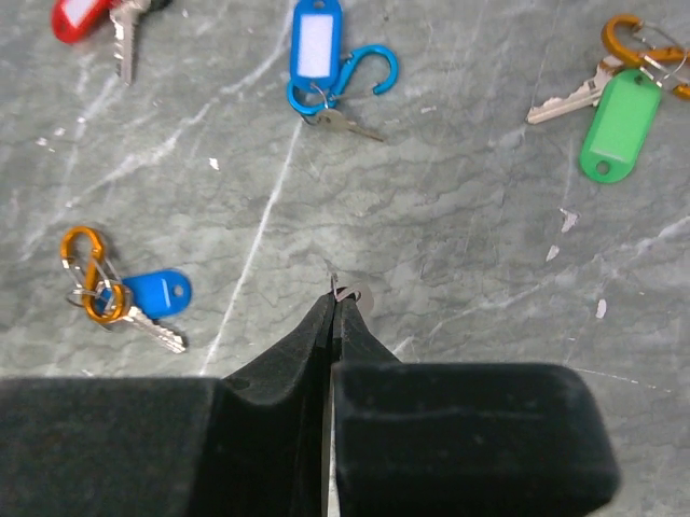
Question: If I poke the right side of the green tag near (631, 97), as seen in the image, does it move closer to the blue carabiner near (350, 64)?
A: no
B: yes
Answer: B

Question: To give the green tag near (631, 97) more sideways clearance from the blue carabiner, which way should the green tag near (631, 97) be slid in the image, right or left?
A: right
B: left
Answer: A

